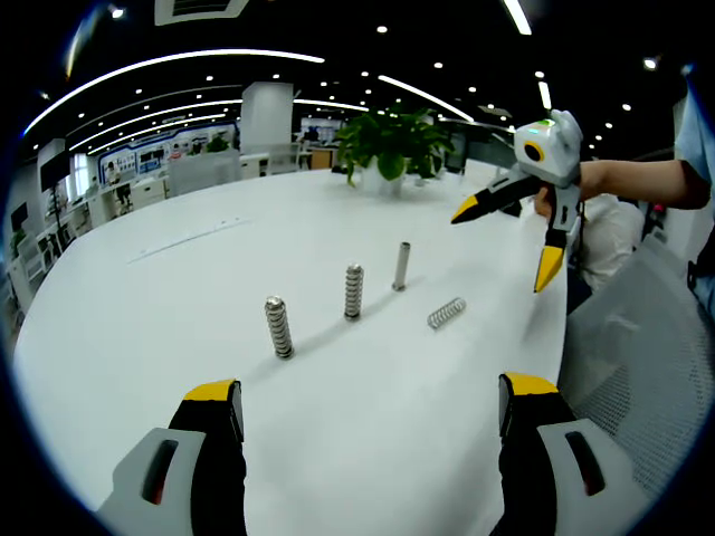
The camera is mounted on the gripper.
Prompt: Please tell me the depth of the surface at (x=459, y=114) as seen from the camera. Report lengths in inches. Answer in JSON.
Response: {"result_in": 190.5}

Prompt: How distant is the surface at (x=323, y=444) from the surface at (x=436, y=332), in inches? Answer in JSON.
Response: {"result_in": 6.0}

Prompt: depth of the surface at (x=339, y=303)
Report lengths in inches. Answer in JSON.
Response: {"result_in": 10.2}

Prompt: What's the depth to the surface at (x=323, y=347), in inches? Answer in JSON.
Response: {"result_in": 7.9}

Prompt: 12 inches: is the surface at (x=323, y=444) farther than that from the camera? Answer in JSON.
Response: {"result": false}

